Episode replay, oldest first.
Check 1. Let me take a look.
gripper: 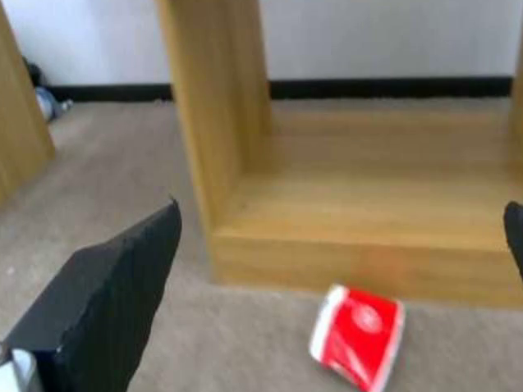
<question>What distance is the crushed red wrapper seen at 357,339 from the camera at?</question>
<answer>I'd say 58.2cm.</answer>
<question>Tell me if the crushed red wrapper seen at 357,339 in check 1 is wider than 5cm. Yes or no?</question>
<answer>yes</answer>
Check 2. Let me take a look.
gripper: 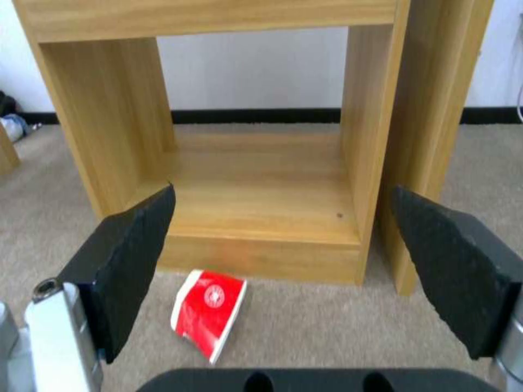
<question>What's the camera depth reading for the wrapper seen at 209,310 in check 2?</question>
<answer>Maybe 50.7cm.</answer>
